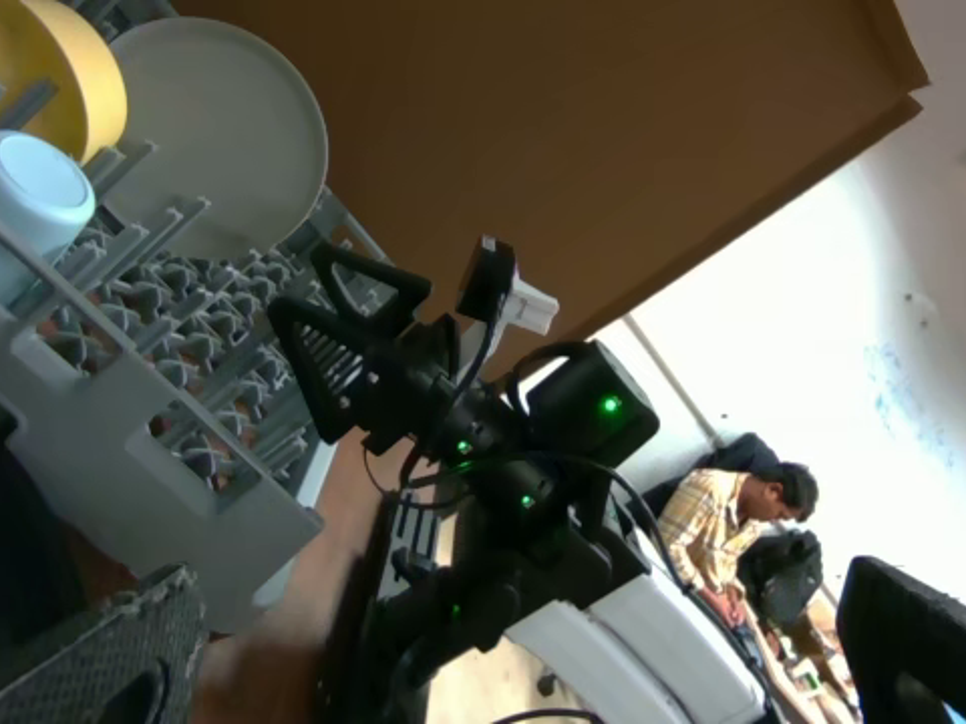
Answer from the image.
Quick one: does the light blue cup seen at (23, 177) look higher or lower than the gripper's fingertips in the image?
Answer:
higher
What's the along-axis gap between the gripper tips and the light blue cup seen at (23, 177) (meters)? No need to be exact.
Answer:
0.26 meters
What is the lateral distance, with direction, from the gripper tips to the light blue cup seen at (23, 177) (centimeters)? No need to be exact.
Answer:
25 centimeters left
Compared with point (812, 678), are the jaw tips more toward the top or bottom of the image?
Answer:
top
